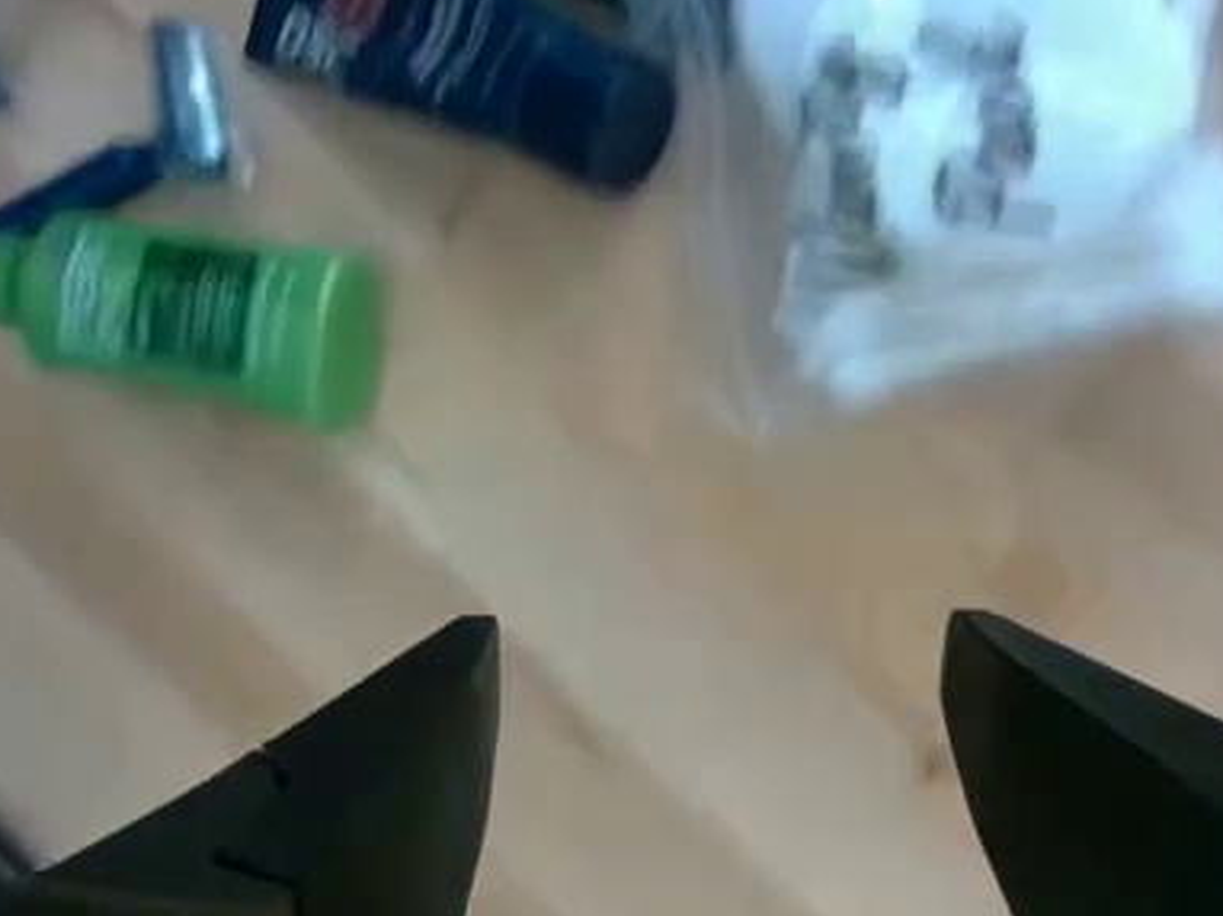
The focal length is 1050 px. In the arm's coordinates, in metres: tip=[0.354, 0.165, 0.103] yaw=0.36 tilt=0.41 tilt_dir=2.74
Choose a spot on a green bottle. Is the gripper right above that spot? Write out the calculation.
Green bottle: pixel (235, 321)
Going straight down, the gripper lands at: (861, 544)
Error right in the picture ≈ -0.124 m
Error up in the picture ≈ 0.046 m
Picture right, in the arm's axes = (cos(yaw), sin(yaw)) = (cos(0.36), sin(0.36)) = (0.936, 0.352)
Picture up, in the arm's axes = (-sin(yaw), cos(yaw)) = (-0.352, 0.936)
Move = error right × picture right + error up × picture up = -0.124 × (0.936, 0.352) + 0.046 × (-0.352, 0.936) = (-0.132, -0.001) m
New position = tip + move = (0.354, 0.165) + (-0.132, -0.001) = (0.222, 0.164) m
Distance to move = √((-0.132)² + (-0.001)²) = 0.132 m
Lined up (within 0.02 m)? 0.132 ≥ 0.02, so no
